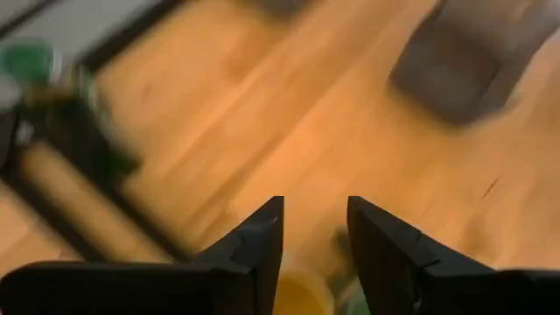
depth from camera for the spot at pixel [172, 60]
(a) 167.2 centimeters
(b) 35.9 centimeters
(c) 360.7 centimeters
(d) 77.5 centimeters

b

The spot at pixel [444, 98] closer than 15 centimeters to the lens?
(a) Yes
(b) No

b

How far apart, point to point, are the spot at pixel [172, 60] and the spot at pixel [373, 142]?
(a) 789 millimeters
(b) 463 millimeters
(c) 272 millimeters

c

